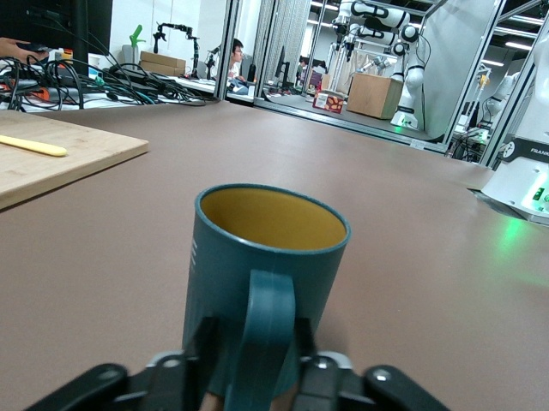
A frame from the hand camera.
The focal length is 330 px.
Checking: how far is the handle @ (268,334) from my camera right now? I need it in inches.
around 4.7 inches
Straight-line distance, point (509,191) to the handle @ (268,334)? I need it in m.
around 0.809 metres
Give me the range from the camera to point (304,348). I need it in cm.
around 12.9 centimetres
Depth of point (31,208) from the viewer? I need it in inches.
around 12.1 inches
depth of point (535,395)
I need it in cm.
around 22.4 centimetres
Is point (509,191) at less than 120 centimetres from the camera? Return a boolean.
true
